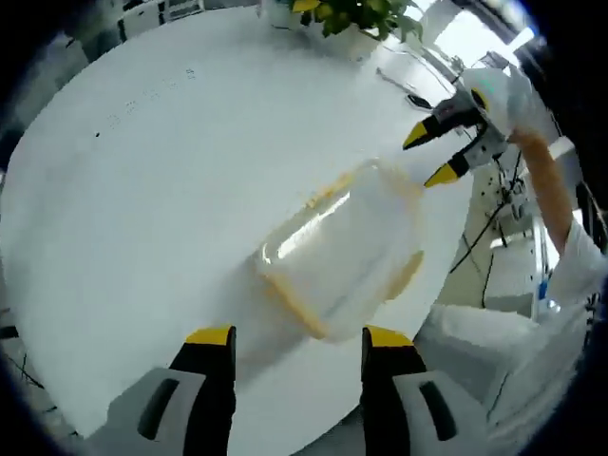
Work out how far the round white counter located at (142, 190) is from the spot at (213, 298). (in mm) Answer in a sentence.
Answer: The distance from the round white counter located at (142, 190) to the spot at (213, 298) is 160 mm.
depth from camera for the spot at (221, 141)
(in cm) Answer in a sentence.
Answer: The distance between the lens and the spot at (221, 141) is 22.9 cm.
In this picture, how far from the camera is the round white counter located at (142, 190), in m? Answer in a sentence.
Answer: The range from the camera to the round white counter located at (142, 190) is 0.186 m.
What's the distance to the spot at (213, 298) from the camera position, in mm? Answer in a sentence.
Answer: In camera coordinates, the spot at (213, 298) has a depth of 188 mm.
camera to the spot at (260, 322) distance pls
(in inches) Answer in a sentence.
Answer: The spot at (260, 322) lies at roughly 7.7 in from the camera.
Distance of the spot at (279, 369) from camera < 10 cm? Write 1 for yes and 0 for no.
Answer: 0
